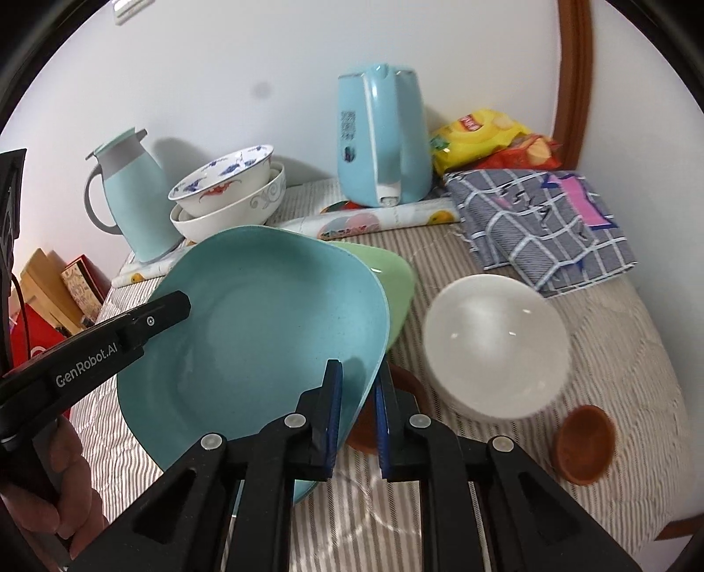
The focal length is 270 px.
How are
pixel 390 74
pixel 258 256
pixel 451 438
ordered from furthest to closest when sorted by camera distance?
pixel 390 74 > pixel 258 256 > pixel 451 438

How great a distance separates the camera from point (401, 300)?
24.7 centimetres

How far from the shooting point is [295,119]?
0.382 metres

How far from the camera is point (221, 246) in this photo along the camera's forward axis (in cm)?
16.0

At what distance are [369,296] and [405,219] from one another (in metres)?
0.236

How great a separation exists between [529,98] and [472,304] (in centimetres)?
50.3

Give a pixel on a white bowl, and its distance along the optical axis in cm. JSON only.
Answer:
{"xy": [497, 348], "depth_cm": 21.3}

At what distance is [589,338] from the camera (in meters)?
0.217

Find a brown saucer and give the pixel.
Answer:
(407,387)

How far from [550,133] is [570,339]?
1.642 feet

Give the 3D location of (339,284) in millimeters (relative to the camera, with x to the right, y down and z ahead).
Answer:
(-10, -8, 141)

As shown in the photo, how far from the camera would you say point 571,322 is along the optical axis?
23.3 centimetres

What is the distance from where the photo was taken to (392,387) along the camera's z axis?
3.67 inches

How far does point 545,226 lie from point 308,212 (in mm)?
341

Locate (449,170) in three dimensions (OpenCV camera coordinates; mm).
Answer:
(145, -204, 377)

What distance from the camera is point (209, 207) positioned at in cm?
30.5

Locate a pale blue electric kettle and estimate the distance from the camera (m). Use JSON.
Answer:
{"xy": [381, 141], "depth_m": 0.248}

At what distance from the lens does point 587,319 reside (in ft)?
0.761

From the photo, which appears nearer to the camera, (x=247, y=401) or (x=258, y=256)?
(x=247, y=401)

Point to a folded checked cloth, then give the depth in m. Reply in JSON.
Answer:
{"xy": [541, 225], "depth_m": 0.276}

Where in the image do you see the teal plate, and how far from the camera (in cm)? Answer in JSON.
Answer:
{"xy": [264, 335], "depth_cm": 15.0}

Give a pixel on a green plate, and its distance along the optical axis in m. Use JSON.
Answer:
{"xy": [392, 282], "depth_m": 0.266}
